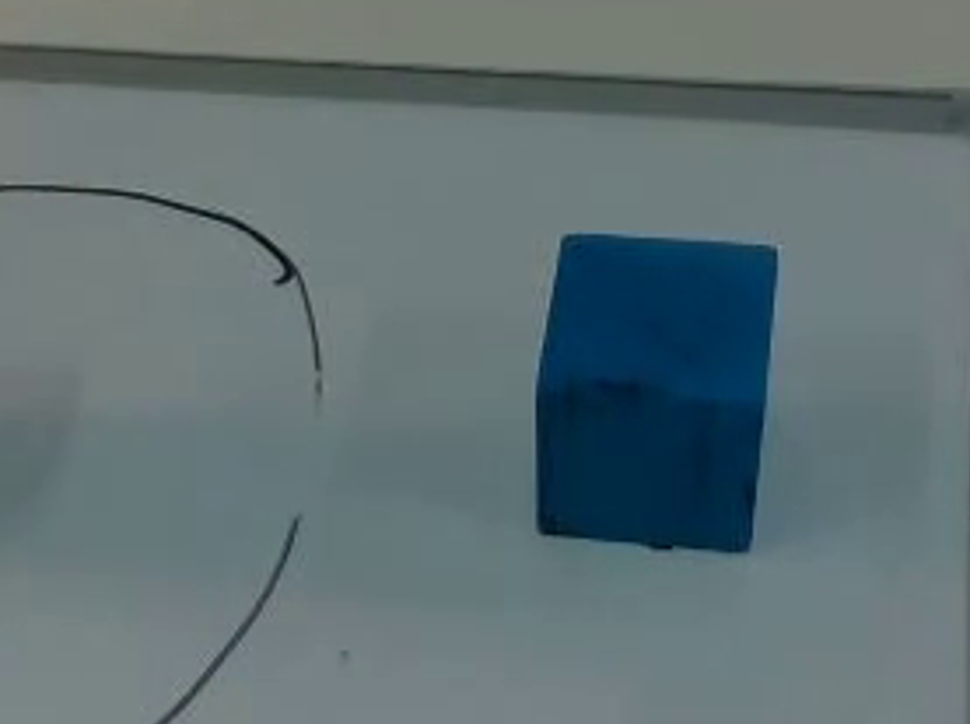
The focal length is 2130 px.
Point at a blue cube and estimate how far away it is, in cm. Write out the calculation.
Pixel: (660, 386)
Endpoints: (640, 542), (665, 239)
Apparent size = sqrt((665 - 640)^2 + (542 - 239)^2) = 304 px
Actual size: about 6.8 cm
Depth = focal length * actual size / apparent size = 2130 * 6.8 / 304 = 47.6 cm
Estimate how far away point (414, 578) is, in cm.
47.8
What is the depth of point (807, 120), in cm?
57.4
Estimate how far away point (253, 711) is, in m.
0.457
